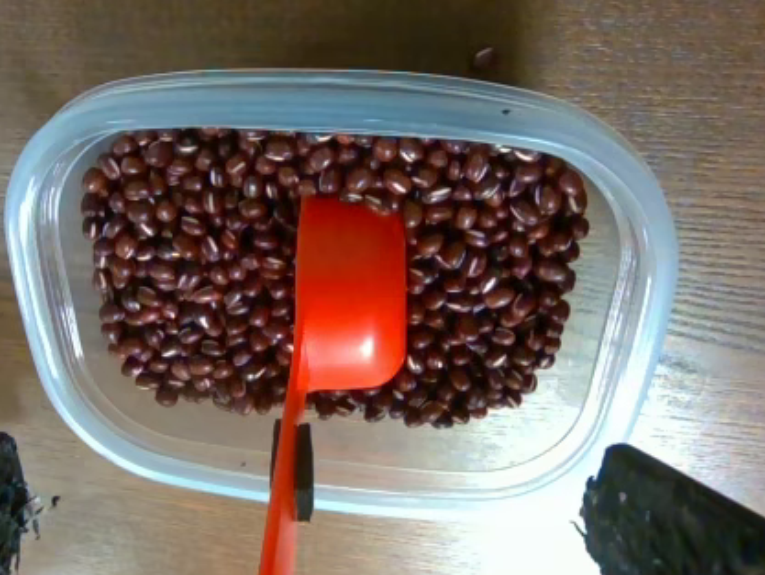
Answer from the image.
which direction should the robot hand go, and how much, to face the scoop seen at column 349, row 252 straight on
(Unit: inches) 0.3 inches to the right, 0.3 inches up.
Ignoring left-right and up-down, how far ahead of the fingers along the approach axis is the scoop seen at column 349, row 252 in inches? Around 2.7 inches.
